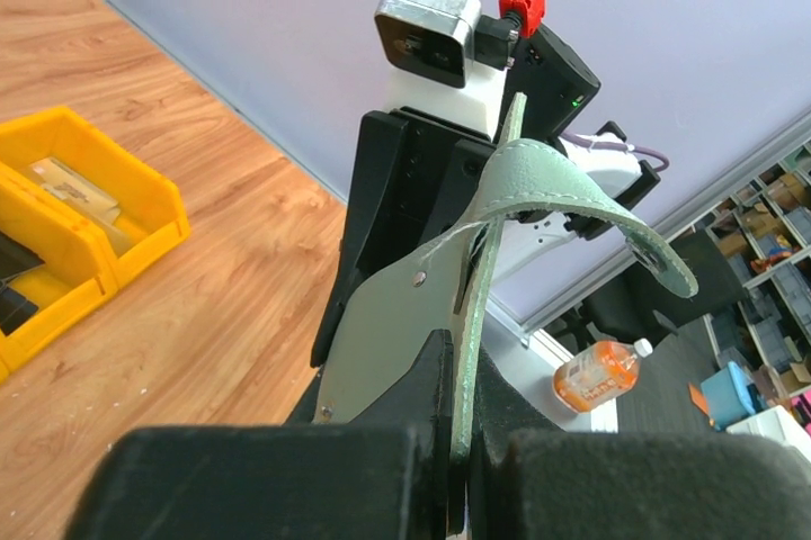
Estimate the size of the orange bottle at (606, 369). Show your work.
True size ≈ 20.6 cm
Edge pixels: (557, 395), (651, 347)
Size in the image = √((651 - 557)² + (395 - 347)²) = 106 px
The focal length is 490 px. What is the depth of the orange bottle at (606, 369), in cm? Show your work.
Distance from the camera = focal length · true size / size in the image = 490 · 20.6 / 106 = 95.2 cm
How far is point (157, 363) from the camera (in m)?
0.511
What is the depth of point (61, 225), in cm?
45.1
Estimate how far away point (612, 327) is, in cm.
239.3
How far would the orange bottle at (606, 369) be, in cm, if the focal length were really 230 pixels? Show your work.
Distance from the camera = focal length · true size / size in the image = 230 · 20.6 / 106 = 44.7 cm
